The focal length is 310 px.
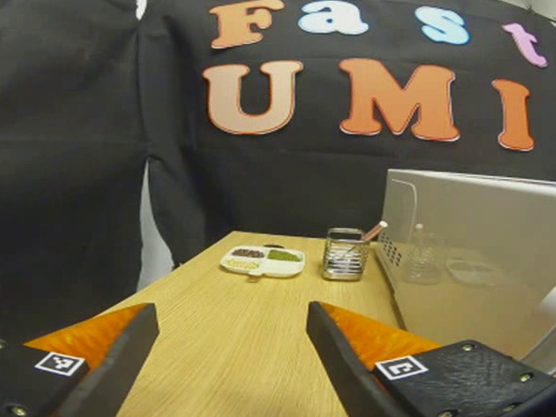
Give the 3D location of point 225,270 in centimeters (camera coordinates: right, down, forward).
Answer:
(-9.7, 13.5, 55.5)

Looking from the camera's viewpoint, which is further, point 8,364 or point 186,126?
point 186,126

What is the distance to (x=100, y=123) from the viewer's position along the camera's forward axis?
2.464 feet

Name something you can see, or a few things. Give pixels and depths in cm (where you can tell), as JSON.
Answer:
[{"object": "wooden tabletop", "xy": [235, 335], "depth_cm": 33.9}, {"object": "swung-open white door", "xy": [518, 244]}]

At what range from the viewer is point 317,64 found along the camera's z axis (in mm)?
828

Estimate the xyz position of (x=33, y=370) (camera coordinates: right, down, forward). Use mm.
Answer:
(-70, 59, 55)

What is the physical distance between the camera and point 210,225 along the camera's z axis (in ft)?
3.473

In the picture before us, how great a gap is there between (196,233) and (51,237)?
1.771ft

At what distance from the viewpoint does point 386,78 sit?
79.3cm

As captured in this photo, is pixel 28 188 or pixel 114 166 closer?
pixel 28 188

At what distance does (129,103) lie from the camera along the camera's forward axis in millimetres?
880

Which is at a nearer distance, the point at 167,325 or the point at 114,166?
the point at 167,325

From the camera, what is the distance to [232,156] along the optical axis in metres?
0.931

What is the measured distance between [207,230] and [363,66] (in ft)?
2.736

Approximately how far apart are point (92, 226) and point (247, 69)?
73.8 centimetres

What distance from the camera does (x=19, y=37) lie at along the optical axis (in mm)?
417

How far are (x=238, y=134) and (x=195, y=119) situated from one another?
0.174 metres

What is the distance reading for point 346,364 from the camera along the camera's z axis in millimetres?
94
